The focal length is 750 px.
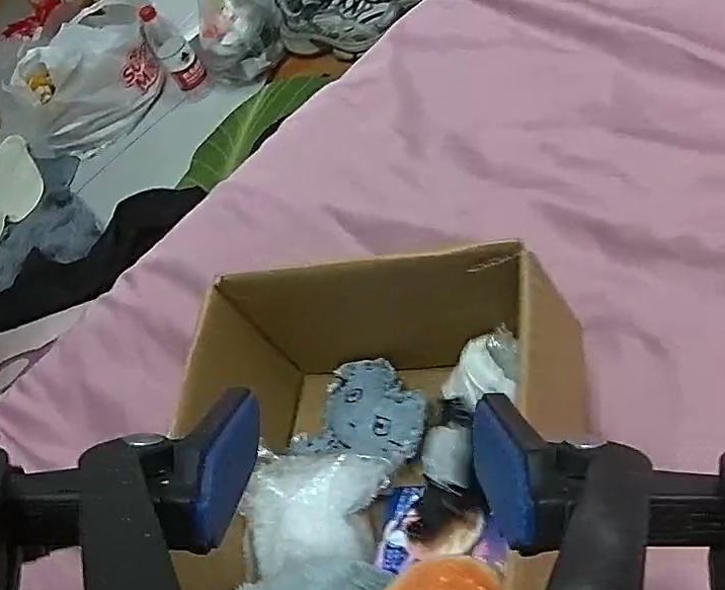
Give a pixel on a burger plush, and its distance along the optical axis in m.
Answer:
(438,586), 0.241 m

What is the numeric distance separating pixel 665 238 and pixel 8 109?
67.47 inches

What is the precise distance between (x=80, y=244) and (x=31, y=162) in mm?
351

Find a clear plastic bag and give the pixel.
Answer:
[310, 499]

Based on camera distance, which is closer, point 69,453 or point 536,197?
point 536,197

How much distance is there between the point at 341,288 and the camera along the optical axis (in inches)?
13.25

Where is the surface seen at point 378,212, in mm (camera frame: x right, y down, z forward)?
(9, -49, 451)

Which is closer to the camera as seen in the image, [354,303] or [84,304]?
[354,303]

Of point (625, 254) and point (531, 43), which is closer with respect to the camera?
point (625, 254)

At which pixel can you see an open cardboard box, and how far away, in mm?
(544,306), 290 mm

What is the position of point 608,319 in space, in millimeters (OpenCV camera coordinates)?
(120, 13, 357)

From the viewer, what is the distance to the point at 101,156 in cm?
141.5

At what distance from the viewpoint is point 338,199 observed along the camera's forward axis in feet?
1.54

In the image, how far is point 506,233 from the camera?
0.40 metres

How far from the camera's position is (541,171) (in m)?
0.41

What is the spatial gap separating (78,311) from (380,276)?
0.88 m

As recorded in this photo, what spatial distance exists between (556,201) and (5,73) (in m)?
1.27

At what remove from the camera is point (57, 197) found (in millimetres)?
1376

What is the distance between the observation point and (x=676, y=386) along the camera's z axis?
323 millimetres

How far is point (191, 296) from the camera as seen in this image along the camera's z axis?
0.48 meters
